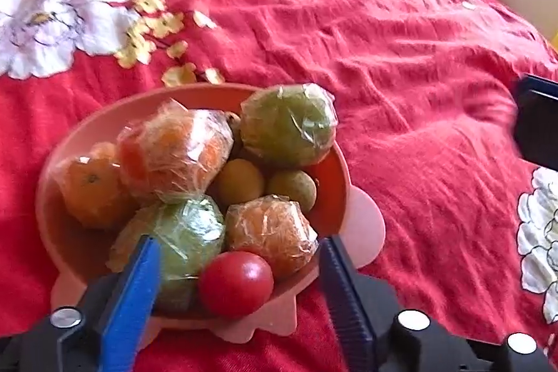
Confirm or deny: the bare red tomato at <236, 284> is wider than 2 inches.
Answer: Nope.
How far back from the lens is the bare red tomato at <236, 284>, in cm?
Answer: I'd estimate 13.9 centimeters.
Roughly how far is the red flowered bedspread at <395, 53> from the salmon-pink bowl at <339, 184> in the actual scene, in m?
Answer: 0.167 meters
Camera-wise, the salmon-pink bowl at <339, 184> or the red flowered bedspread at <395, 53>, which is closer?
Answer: The salmon-pink bowl, it seems.
